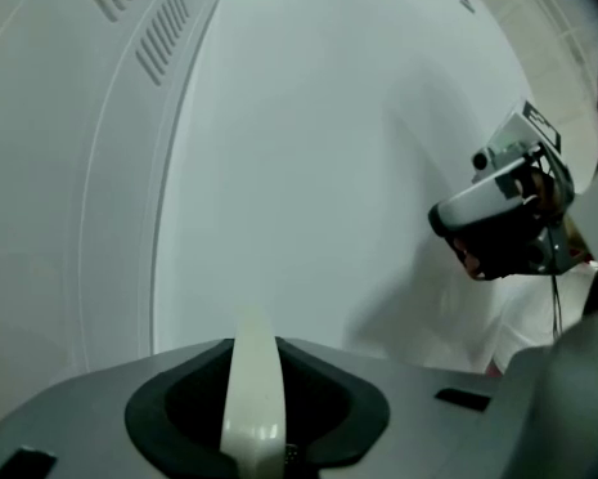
The surface at (163, 258) is at a depth of 18.4 cm.
The depth at the surface at (198, 122) is 18.7 cm.
From the viewpoint of this photo, the surface at (93, 276) is 8.8 cm away.
Looking through the camera, the surface at (427, 313) is about 27.9 cm away.
Ranking the surface at (323, 202) and the surface at (104, 264) by depth, the farther comes out as the surface at (323, 202).
In this image, the depth of the surface at (243, 121) is roughly 20.0 cm.
